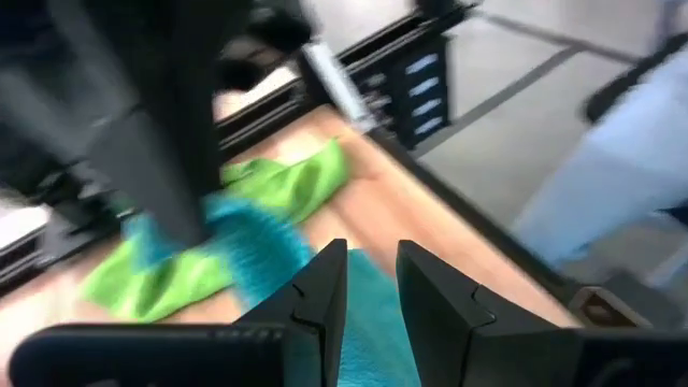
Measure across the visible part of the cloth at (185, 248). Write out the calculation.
Real size ≈ 32.0 cm
Opposite edges: (89, 300), (347, 162)
Size in pixels = sqrt((347 - 89)^2 + (300 - 162)^2) = 293 px
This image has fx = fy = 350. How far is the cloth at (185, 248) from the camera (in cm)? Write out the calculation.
Distance = focal length * real size / size in pixels = 350 * 32.0 / 293 = 38.2 cm
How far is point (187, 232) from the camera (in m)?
0.101
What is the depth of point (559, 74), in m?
1.608
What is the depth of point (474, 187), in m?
1.337
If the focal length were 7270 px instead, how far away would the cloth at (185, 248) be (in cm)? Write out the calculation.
Distance = focal length * real size / size in pixels = 7270 * 32.0 / 293 = 794.0 cm
